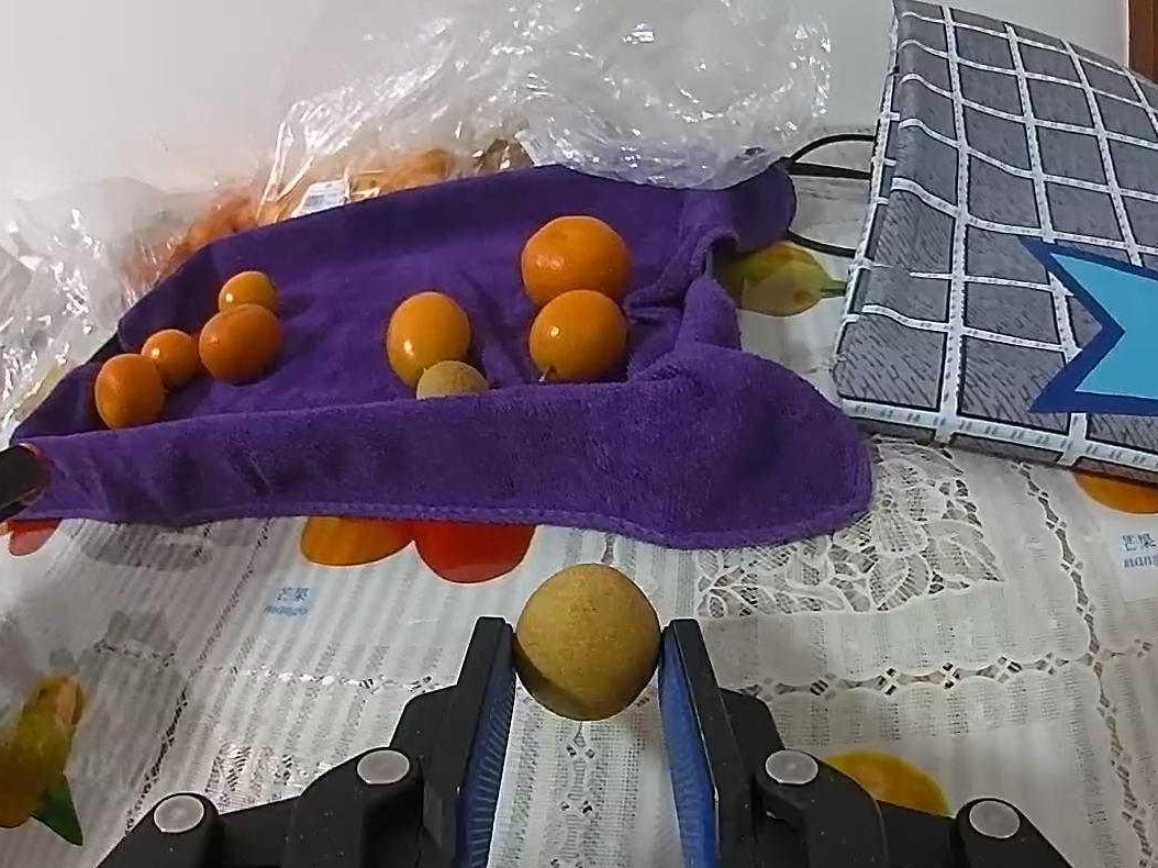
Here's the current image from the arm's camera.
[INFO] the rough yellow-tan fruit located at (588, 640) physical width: 2.7 centimetres.
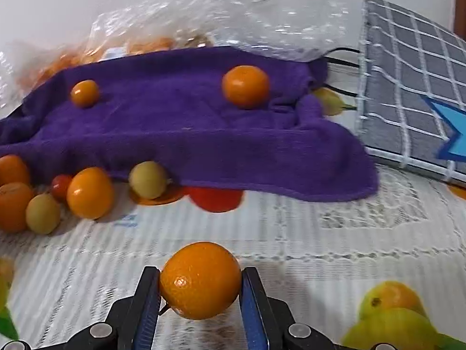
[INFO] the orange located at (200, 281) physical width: 3.1 centimetres.
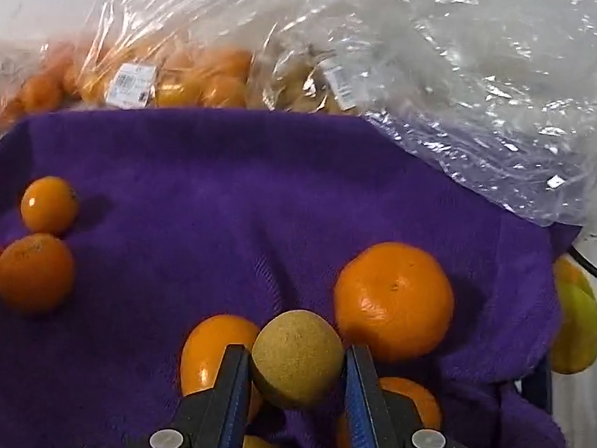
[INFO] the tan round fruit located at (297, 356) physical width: 2.5 centimetres.
